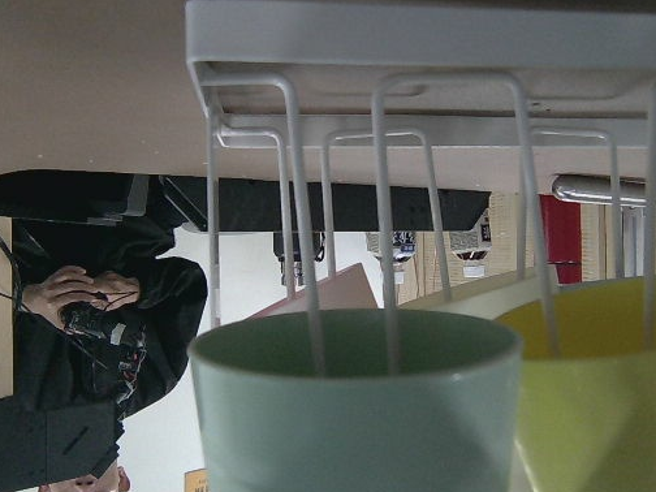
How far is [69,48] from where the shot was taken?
17.7cm

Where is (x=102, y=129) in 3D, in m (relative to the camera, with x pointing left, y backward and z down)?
(0.110, -0.297, -0.057)

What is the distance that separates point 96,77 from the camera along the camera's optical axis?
0.678 feet

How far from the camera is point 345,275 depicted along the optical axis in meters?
0.231

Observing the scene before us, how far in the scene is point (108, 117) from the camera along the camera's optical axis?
27.0cm

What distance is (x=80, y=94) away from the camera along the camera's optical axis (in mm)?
230

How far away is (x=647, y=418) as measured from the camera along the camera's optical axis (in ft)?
0.421

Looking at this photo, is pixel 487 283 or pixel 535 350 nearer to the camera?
pixel 535 350

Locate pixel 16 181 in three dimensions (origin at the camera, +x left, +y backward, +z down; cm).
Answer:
(24.2, -47.6, -5.0)

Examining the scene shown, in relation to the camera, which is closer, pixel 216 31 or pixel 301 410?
pixel 301 410

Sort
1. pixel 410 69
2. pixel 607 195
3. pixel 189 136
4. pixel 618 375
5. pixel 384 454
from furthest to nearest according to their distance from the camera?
pixel 607 195, pixel 189 136, pixel 410 69, pixel 618 375, pixel 384 454

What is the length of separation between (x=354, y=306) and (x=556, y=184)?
0.373m

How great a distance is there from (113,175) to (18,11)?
377 mm

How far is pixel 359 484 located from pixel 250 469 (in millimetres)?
21

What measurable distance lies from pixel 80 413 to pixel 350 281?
0.931m

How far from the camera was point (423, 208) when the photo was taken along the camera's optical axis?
0.658 meters

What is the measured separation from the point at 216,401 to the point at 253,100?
0.494 feet

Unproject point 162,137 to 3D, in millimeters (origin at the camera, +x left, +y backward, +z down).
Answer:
(87, -321, -57)

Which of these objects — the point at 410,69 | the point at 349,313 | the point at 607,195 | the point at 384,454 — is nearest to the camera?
the point at 384,454

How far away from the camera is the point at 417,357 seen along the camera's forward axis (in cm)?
16.3

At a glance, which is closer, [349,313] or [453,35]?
[453,35]

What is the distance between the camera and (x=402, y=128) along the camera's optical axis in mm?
255

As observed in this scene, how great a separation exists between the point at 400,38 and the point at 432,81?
2.9 cm
